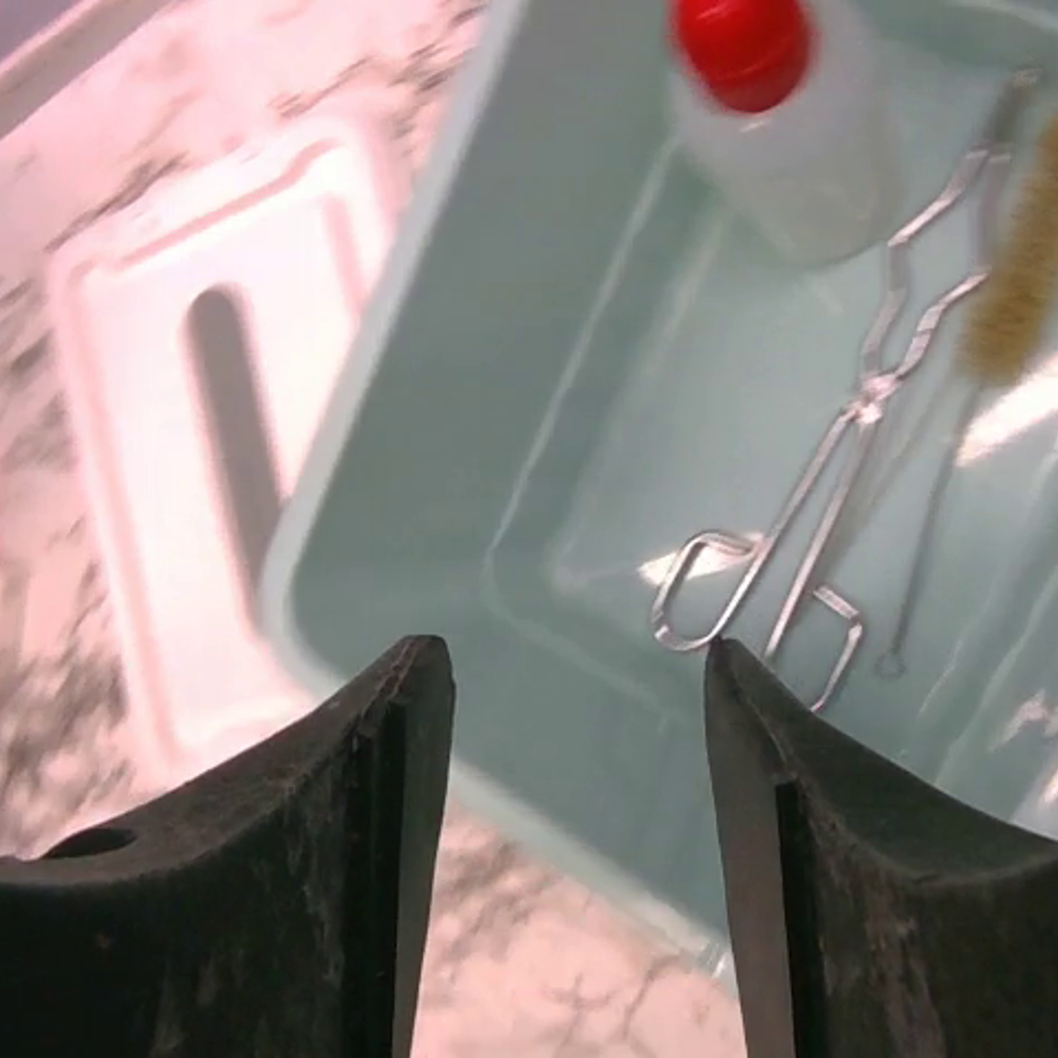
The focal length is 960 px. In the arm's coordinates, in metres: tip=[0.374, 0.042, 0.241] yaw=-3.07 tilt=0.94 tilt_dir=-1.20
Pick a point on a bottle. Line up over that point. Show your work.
Bottle: pixel (783, 113)
Spot straight below the gripper: (823, 590)
Error right in the picture: about 0.010 m, after correcting for the viewing angle (in raw pixels, the point is left of the landing spot)
Error up in the picture: about 0.131 m
Picture right, in the arm's axes = (cos(yaw), sin(yaw)) = (cos(-3.07), sin(-3.07)) = (-0.997, -0.072)
Picture up, in the arm's axes = (-sin(yaw), cos(yaw)) = (0.072, -0.997)
Move = error right * picture right + error up * picture up = 0.010 * (-0.997, -0.072) + 0.131 * (0.072, -0.997) = (-0.001, -0.131) m
Goal = tip + move = (0.374, 0.042) + (-0.001, -0.131) = (0.373, -0.089) m
Length of the move = sqrt((-0.001)^2 + (-0.131)^2) = 0.131 m
Lined up before the move (within 0.02 m)? 0.131 >= 0.02, so no
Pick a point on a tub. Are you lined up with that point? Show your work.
Tub: pixel (444, 397)
Spot straight below the gripper: (823, 590)
Error right in the picture: about -0.097 m
Error up in the picture: about 0.063 m
Picture right, in the arm's axes = (cos(yaw), sin(yaw)) = (cos(-3.07), sin(-3.07)) = (-0.997, -0.072)
Picture up, in the arm's axes = (-sin(yaw), cos(yaw)) = (0.072, -0.997)
Move = error right * picture right + error up * picture up = -0.097 * (-0.997, -0.072) + 0.063 * (0.072, -0.997) = (0.101, -0.056) m
Goal = tip + move = (0.374, 0.042) + (0.101, -0.056) = (0.475, -0.014) m
Length of the move = sqrt(0.101^2 + (-0.056)^2) = 0.115 m
Lined up (within 0.02 m)? 0.115 >= 0.02, so no
